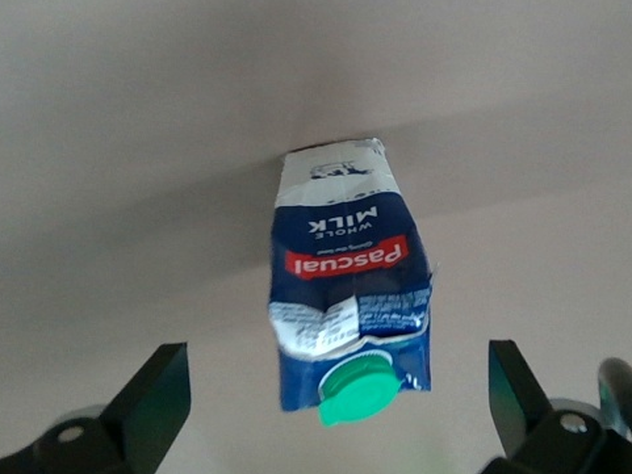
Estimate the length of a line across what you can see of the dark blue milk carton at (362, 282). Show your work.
Physical size ≈ 6.5 cm
Opposite edges: (272, 282), (430, 282)
Apparent size = 430 - 272 = 158 px
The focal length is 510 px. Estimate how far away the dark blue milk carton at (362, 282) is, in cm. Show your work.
Depth = focal length · physical size / apparent size = 510 · 6.5 / 158 = 21.0 cm
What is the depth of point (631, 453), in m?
0.101
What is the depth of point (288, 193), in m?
0.298
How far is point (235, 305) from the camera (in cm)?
43.1
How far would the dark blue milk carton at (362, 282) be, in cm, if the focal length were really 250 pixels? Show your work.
Depth = focal length · physical size / apparent size = 250 · 6.5 / 158 = 10.3 cm
